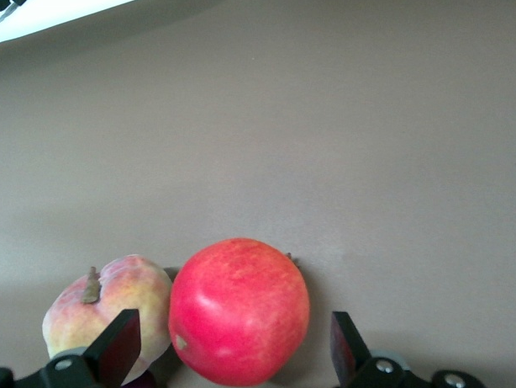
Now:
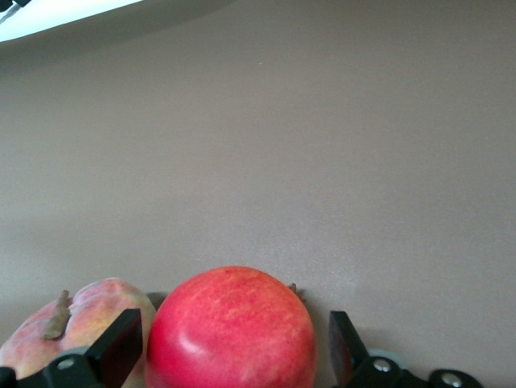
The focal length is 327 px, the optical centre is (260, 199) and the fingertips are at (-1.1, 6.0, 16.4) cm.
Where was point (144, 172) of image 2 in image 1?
[150, 162]
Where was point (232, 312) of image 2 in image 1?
[238, 272]
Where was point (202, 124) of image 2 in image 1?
[201, 116]
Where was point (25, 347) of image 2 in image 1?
[69, 309]
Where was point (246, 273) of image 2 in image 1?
[249, 243]
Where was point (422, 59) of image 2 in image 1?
[398, 52]
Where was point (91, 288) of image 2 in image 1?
[115, 263]
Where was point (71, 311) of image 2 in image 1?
[100, 283]
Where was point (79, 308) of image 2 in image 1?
[108, 279]
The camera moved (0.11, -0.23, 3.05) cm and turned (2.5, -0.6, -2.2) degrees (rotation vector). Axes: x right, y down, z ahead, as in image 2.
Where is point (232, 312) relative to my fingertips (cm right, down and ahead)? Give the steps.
Same point in image 1: (238, 272)
Lens distortion: small
With the camera's turn undone = (238, 272) rotated by (-2.5, 0.6, 2.2) degrees = (238, 286)
Parallax in y = 286 - 312 = -26 px
Pixels from centre = 286 - 199 = 87 px
Depth = (focal length * move down - pixels from centre * move ahead) / parallax = (327 * (-0.23) - 87 * 3.05) / (-26) = (-75.21 - 265.35) / (-26) = -340.56 / (-26) = 13.1 cm
Right of the camera = (x - centre x) * depth / focal length = (232 - 260) * 13.1 / 327 = -1.1 cm
Down from the camera = (y - centre y) * depth / focal length = (312 - 199) * 13.1 / 327 = 4.5 cm
From the fingertips = (right, down, depth) - fingertips = (-1.1, 4.5, 13.1) - (-1.1, 6.0, 16.4) = (0.0, -1.5, -3.3) cm
Between the fingers? no
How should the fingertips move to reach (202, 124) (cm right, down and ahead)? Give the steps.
Same point in image 1: (201, 116)
Lens distortion: small
With the camera's turn undone = (201, 116) rotated by (-2.5, 0.6, 2.2) degrees = (208, 129)
Parallax in x = 208 - 202 = 6 px, too small to triangulate
Depth by eye ~ 27.1 cm
Right of the camera = (x - centre x) * depth / focal length = (202 - 260) * 27.1 / 327 = -4.8 cm
Down from the camera = (y - centre y) * depth / focal length = (124 - 199) * 27.1 / 327 = -6.2 cm
From the fingertips = (right, down, depth) - fingertips = (-4.8, -6.2, 27.1) - (-1.1, 6.0, 16.4) = (-3.7, -12.2, 10.7) cm
Between the fingers? no
